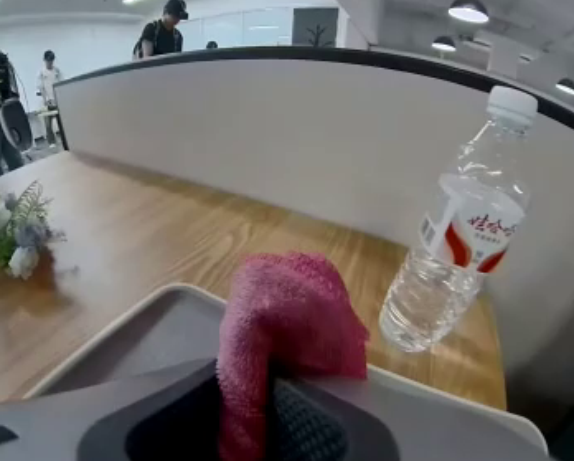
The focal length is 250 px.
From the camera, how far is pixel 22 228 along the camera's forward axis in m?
0.203

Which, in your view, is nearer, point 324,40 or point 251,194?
point 251,194

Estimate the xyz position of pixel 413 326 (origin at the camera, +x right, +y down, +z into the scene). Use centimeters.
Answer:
(11.2, 8.2, 20.5)

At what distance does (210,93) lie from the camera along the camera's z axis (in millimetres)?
382

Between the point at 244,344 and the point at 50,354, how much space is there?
0.226m

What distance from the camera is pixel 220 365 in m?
0.088

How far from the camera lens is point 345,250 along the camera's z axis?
1.146ft

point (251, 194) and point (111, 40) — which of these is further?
point (111, 40)

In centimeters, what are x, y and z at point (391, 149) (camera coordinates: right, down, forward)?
(13.9, -10.6, 31.8)

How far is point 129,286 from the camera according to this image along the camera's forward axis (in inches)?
9.71

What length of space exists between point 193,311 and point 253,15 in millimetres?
5482

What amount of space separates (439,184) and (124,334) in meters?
0.232

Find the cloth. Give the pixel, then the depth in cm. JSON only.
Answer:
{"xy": [289, 311], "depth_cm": 9.5}

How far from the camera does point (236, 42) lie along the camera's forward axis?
4152 millimetres

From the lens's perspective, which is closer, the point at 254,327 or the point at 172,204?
the point at 254,327

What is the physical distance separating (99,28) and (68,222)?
6353 mm

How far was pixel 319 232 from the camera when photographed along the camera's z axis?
1.249 feet

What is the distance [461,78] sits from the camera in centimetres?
24.4
